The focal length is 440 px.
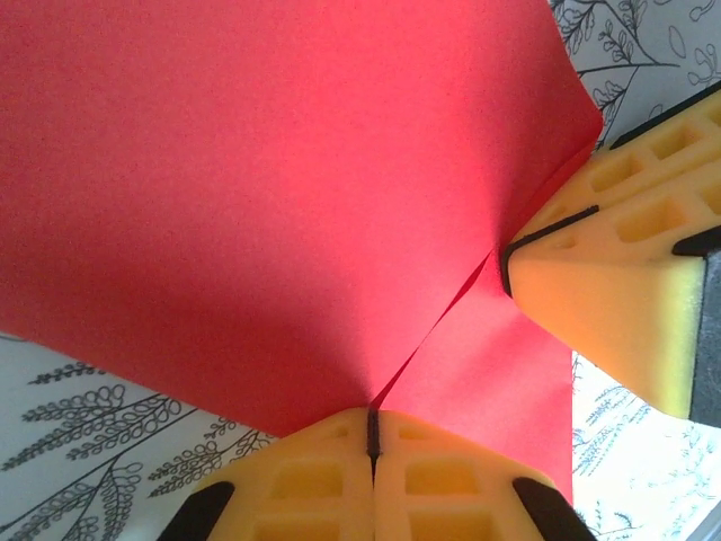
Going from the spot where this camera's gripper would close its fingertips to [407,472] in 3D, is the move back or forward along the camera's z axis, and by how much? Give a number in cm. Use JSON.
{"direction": "back", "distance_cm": 2.7}

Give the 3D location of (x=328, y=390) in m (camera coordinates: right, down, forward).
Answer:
(-0.007, 0.024, 0.087)

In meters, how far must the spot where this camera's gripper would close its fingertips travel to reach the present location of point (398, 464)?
0.027

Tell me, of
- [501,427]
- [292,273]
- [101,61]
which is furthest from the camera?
[501,427]

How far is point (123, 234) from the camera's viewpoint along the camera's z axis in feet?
0.201

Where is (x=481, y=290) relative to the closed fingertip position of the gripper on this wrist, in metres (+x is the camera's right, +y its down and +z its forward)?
(0.025, -0.030, 0.007)

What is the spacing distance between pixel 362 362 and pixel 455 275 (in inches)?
1.08

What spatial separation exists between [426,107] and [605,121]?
0.178 feet

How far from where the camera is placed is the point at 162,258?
0.065 m

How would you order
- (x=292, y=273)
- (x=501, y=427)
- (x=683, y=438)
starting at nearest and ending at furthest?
(x=292, y=273), (x=501, y=427), (x=683, y=438)

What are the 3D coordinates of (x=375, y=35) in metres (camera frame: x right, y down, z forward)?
(0.002, -0.038, 0.071)

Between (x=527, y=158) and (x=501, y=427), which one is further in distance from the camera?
(x=501, y=427)

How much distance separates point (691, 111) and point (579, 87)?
0.023m

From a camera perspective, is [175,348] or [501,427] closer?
[175,348]

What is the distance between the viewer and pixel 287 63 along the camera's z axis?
6.6 cm

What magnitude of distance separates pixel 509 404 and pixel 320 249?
0.074 m

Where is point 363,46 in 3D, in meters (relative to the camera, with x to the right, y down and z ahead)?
(0.000, -0.036, 0.071)

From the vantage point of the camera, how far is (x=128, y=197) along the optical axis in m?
0.060

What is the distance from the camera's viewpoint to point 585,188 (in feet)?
0.317

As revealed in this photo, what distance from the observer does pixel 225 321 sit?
0.073m

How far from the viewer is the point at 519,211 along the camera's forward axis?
99 mm

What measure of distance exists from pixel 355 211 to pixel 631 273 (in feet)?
0.154

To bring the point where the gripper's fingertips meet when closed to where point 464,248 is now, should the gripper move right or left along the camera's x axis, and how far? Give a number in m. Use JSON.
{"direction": "right", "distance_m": 0.020}

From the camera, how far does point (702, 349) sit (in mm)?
70

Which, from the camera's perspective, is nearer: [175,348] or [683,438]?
[175,348]

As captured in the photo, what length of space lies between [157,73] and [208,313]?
3.6 centimetres

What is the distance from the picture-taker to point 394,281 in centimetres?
8.8
